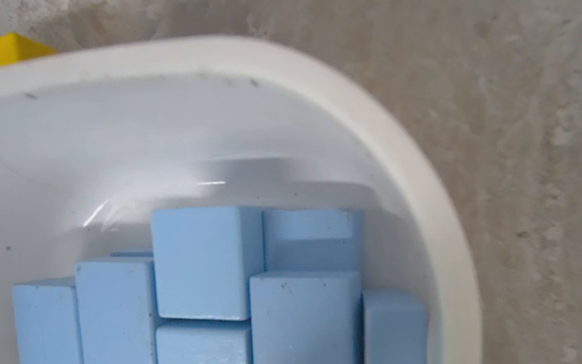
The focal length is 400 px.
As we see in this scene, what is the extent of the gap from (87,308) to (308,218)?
75 mm

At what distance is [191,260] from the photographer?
0.366ft

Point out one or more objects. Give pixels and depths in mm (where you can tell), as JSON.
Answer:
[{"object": "tray wall", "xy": [449, 324]}, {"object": "blocks", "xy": [207, 336], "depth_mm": 109}]

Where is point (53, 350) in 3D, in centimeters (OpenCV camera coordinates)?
(-7.8, 5.2, 13.0)

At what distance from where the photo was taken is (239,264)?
0.107 meters

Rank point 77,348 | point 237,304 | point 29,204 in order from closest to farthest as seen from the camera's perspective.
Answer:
point 237,304 < point 77,348 < point 29,204

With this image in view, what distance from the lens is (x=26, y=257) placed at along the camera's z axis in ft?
0.498

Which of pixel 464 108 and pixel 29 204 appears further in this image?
pixel 29 204

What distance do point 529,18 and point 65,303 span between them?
0.527 ft

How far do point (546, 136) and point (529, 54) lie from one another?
2.2cm

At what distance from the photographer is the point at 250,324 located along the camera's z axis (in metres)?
0.107

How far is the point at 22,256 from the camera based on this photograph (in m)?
0.151

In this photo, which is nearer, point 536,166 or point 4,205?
point 536,166

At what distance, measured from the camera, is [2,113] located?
0.111 m

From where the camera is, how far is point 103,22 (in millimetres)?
174

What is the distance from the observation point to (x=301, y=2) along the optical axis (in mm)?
145

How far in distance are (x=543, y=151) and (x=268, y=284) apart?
86mm

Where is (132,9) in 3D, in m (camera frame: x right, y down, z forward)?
(-0.058, -0.057, 0.169)
